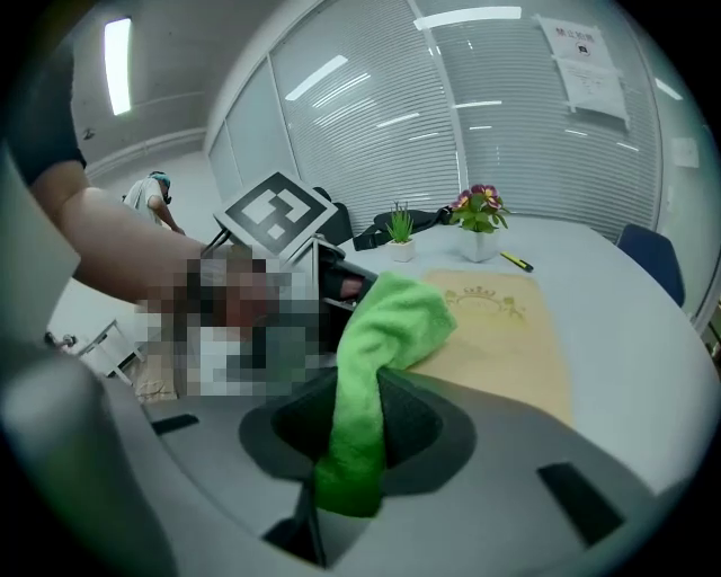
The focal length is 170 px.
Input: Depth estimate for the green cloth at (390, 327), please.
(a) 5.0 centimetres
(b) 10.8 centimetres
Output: b
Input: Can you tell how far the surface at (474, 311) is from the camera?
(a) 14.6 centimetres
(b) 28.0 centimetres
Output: a
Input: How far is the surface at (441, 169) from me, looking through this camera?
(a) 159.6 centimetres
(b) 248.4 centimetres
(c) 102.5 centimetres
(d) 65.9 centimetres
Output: d
